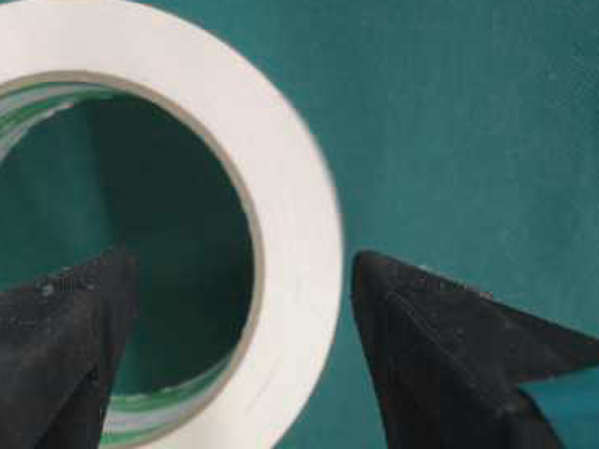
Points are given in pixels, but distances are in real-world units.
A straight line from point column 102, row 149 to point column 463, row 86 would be 3.6 inches long.
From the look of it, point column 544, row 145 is 10.4 inches from the camera.
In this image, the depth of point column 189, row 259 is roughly 10.1 inches.
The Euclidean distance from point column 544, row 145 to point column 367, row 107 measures 1.8 inches.
